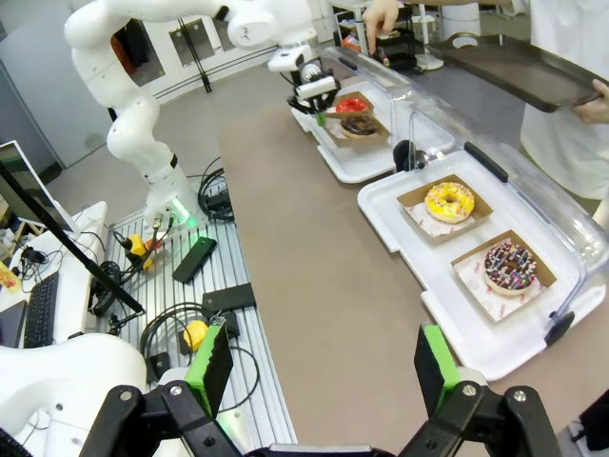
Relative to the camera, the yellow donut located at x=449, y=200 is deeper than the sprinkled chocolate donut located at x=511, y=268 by 14.0 cm.
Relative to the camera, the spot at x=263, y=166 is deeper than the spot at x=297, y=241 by 20.6 cm.
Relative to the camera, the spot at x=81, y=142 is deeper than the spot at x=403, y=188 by 293.4 cm.
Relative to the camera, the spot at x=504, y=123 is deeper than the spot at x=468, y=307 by 170.2 cm.
